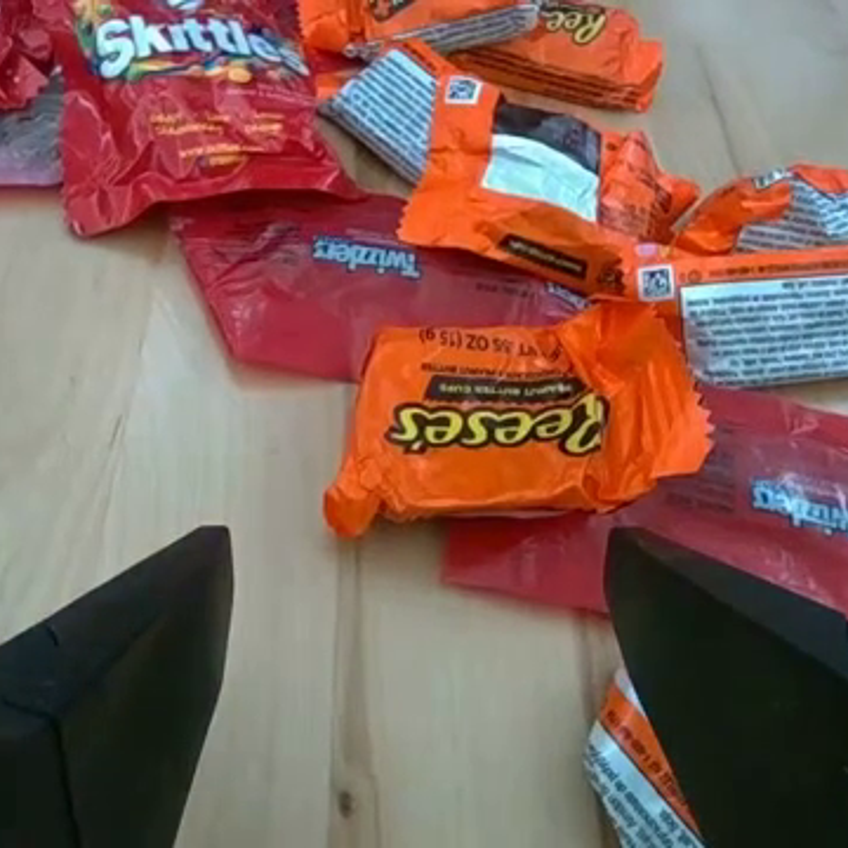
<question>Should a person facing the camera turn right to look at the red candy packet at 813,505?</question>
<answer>no</answer>
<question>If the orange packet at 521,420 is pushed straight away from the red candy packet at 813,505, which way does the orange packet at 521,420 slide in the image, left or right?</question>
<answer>left</answer>
